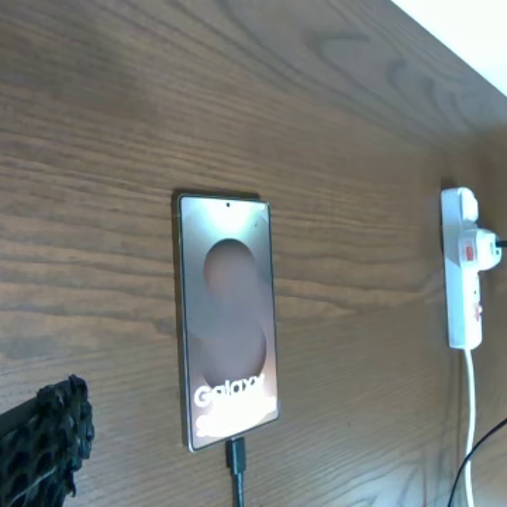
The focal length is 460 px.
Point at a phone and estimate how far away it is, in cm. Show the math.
Pixel: (226, 272)
Endpoints: (222, 197), (231, 435)
Apparent size = sqrt((231 - 222)^2 + (435 - 197)^2) = 238 px
Real size: about 15.9 cm
Depth = focal length * real size / apparent size = 460 * 15.9 / 238 = 30.7 cm
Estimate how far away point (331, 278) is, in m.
0.41
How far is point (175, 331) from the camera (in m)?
0.29
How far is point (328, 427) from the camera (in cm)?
39.6
